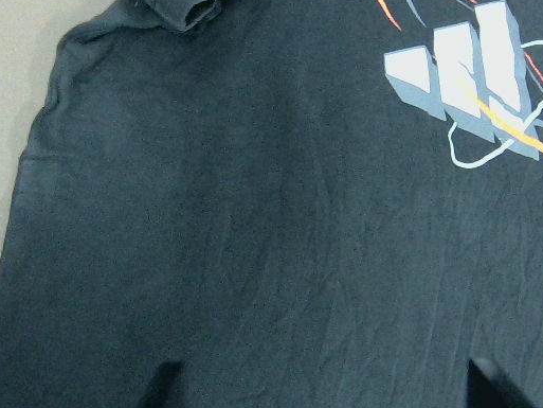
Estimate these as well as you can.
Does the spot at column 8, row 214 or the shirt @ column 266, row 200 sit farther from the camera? the shirt @ column 266, row 200
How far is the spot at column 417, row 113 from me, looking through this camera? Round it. 0.34 m
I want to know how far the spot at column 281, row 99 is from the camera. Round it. 0.29 m
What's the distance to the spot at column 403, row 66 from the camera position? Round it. 0.33 m
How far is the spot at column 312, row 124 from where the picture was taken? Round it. 0.30 m
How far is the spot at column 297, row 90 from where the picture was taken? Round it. 0.30 m
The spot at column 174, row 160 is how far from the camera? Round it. 0.26 m
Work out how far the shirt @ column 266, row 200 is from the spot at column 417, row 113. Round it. 0.13 m
